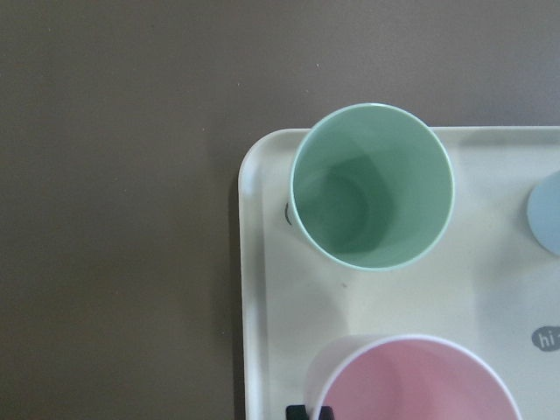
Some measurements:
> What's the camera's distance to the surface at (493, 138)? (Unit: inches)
Looks like 11.1 in.
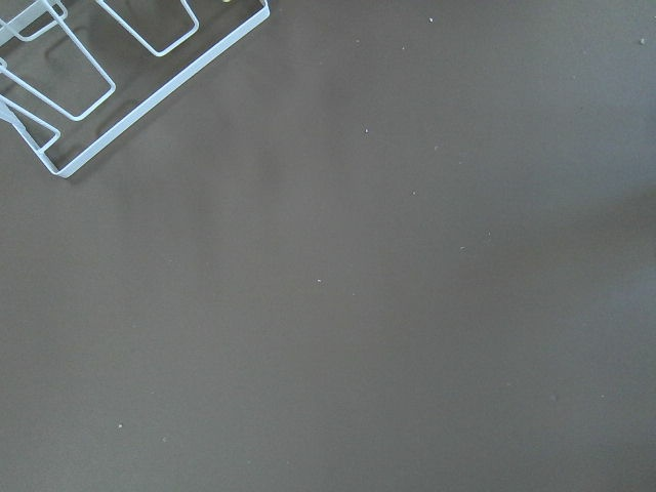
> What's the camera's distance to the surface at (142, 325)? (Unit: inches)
Looks like 15.5 in.
